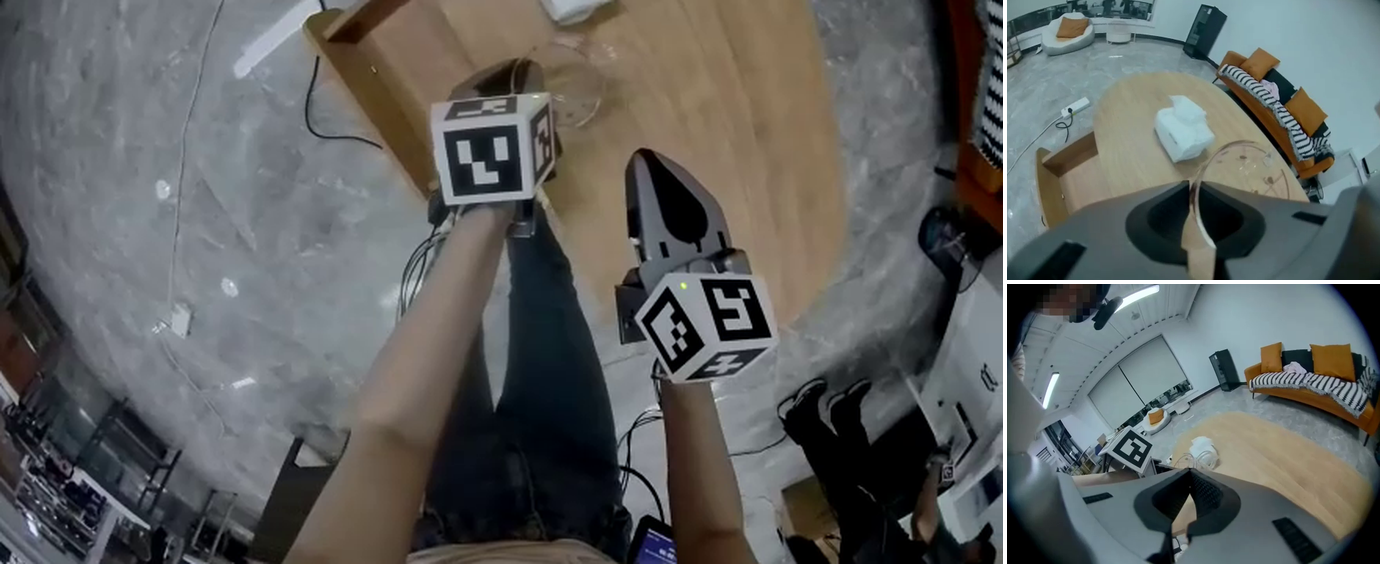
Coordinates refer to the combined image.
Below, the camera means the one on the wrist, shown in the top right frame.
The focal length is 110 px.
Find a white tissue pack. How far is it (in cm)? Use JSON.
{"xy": [1184, 131], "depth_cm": 20.0}
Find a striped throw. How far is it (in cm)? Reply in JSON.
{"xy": [1282, 112], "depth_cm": 100.4}
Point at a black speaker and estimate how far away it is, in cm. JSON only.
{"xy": [1205, 30], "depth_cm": 165.7}
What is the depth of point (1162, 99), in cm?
30.9
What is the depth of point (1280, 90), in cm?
125.4
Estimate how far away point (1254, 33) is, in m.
1.345
